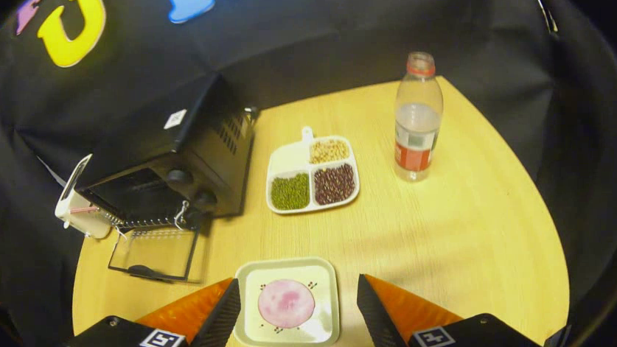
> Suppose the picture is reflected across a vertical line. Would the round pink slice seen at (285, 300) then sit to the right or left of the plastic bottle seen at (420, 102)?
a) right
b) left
a)
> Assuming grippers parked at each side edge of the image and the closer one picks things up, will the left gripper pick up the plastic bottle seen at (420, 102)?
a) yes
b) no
b)
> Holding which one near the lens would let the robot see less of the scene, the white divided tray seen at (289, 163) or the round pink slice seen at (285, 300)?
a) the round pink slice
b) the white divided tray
b)
